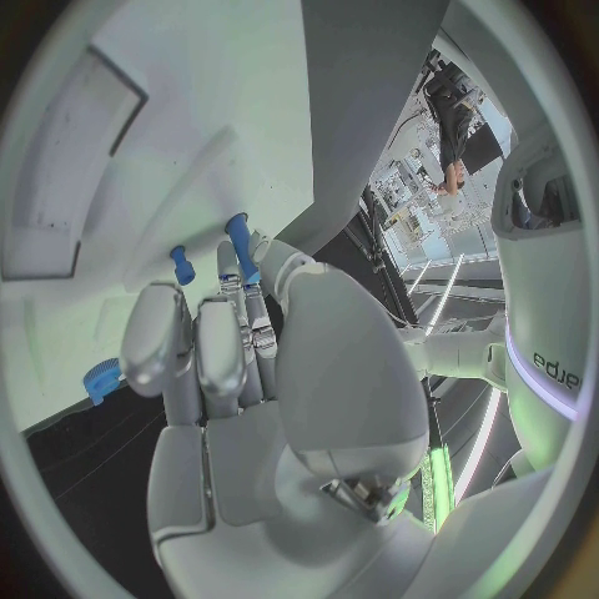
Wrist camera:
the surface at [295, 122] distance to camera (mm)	86
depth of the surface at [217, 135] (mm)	62
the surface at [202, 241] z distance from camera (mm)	117
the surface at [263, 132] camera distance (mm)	79
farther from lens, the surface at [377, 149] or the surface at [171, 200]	surface at [377, 149]
